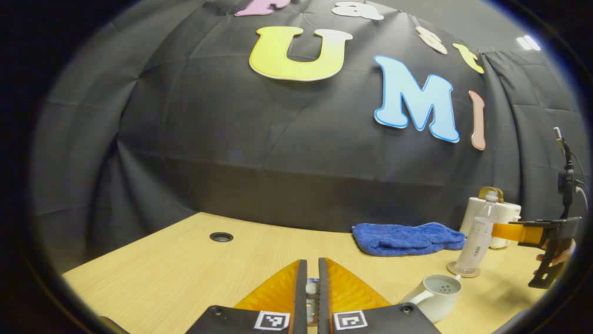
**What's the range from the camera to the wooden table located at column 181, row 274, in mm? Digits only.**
216

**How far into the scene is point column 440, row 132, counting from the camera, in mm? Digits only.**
527

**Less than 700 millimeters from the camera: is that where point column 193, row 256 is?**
yes

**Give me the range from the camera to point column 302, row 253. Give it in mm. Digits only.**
384

